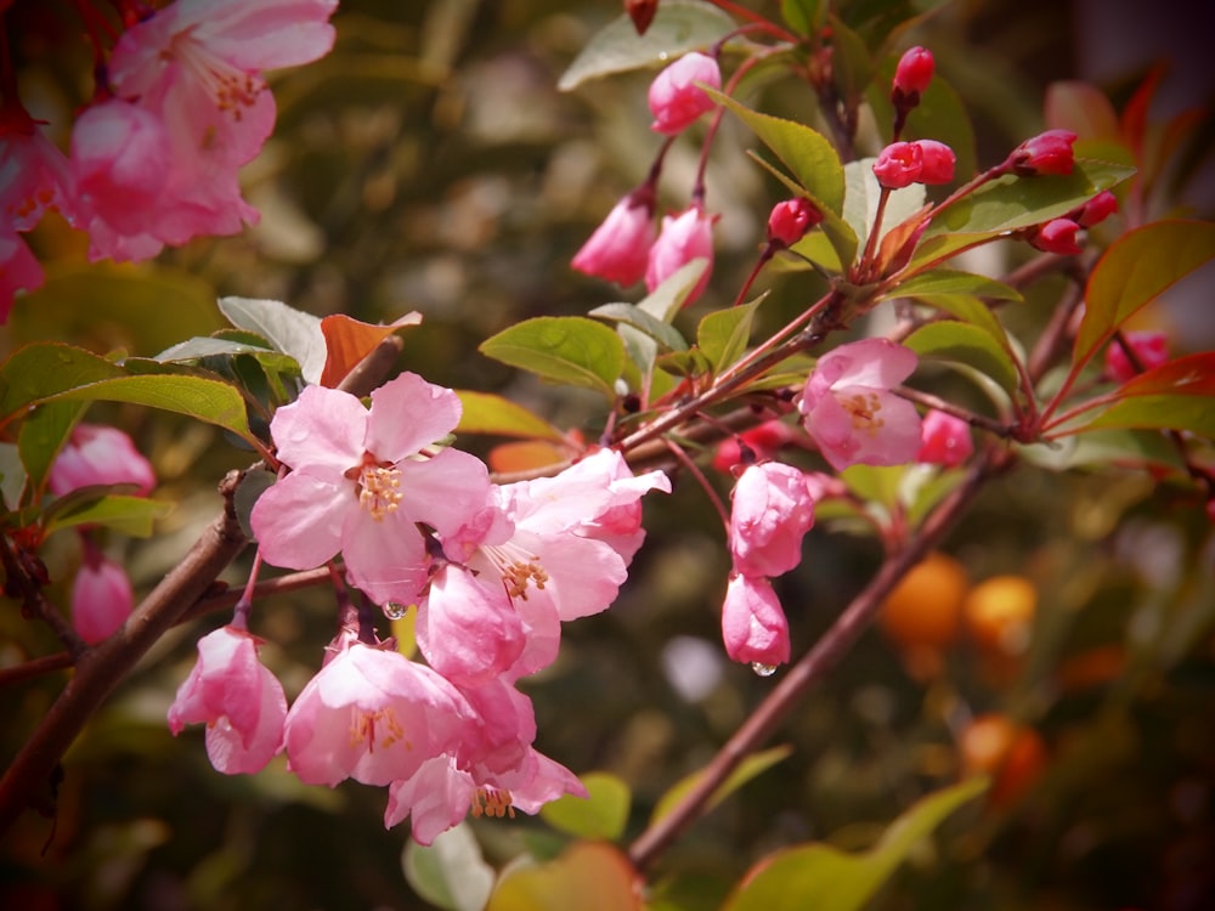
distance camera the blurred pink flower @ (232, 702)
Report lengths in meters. 0.263 m
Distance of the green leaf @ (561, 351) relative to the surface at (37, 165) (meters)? 0.097 m
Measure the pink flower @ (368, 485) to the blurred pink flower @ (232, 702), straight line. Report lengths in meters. 0.039 m
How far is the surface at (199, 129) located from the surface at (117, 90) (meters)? 0.021 m
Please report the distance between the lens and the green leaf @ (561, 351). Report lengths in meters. 0.310 m
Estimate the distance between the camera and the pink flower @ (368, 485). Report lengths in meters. 0.270 m
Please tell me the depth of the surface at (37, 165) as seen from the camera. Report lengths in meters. 0.303 m
